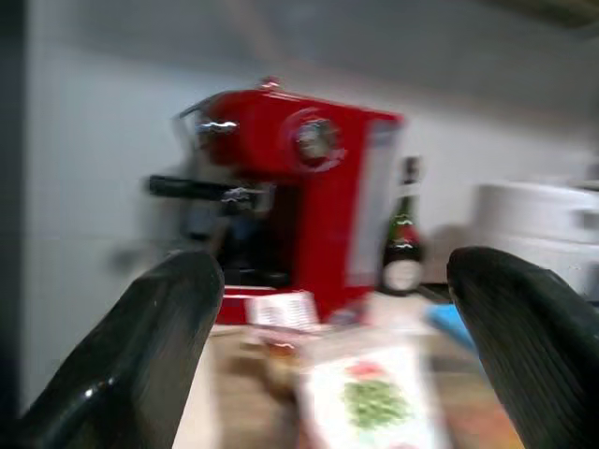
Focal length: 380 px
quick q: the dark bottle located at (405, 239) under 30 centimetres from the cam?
Nope.

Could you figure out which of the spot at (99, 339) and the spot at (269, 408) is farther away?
The spot at (269, 408).

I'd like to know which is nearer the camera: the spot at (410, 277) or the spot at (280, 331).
The spot at (280, 331).

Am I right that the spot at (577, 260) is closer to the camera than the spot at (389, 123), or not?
Nope.

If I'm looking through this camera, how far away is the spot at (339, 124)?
About 42.4 centimetres.

